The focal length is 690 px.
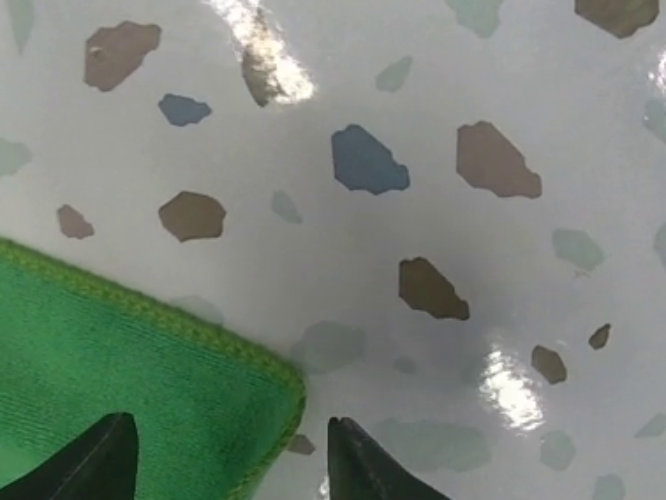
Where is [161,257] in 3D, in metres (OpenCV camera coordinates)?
(-0.042, 0.002, 0.164)

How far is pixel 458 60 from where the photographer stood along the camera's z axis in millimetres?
143

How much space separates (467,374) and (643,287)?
4.1 cm

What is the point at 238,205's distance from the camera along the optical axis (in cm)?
15.8

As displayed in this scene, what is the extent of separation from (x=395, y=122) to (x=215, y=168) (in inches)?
1.61

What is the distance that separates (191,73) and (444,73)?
0.053m

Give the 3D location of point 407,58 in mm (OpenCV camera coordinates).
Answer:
(15, -38, 144)

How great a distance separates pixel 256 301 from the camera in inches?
6.46

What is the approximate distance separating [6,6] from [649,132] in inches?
5.45

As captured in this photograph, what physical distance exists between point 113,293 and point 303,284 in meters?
0.048

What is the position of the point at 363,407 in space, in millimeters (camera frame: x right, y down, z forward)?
(7, 39, 168)

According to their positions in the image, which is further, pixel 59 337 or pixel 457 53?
pixel 59 337

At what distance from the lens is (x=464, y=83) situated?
144 mm

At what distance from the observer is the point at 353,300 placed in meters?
0.160

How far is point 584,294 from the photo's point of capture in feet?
0.501

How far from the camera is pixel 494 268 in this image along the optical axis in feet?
0.505

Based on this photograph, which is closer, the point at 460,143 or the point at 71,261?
the point at 460,143

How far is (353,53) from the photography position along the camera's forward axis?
0.145 m

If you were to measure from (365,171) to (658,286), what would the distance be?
0.216ft

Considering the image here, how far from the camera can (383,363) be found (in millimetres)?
164

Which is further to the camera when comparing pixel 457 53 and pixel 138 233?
pixel 138 233
